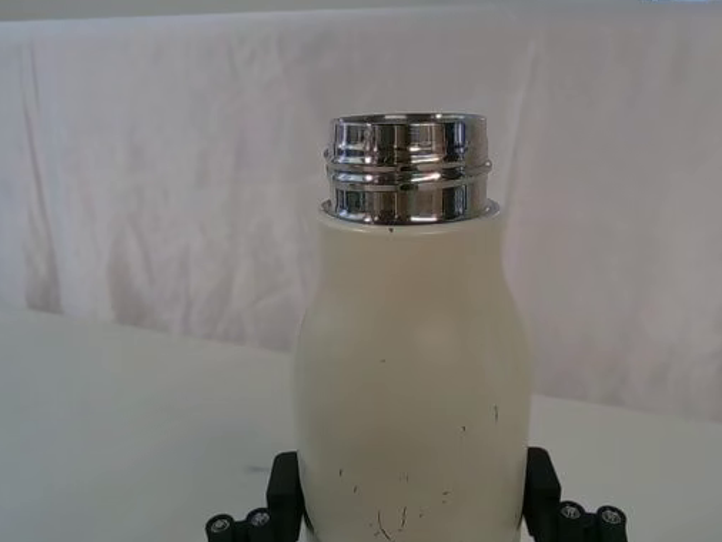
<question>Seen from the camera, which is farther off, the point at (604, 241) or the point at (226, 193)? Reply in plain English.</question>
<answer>Of the point at (604, 241) and the point at (226, 193), the one sitting further away is the point at (226, 193).</answer>
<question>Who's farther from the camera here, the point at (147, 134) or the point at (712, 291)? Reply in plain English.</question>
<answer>In this photo, of the point at (147, 134) and the point at (712, 291), the more distant one is the point at (147, 134).</answer>
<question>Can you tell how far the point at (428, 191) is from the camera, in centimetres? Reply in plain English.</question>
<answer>Measured from the camera, the point at (428, 191) is 12.5cm away.</answer>
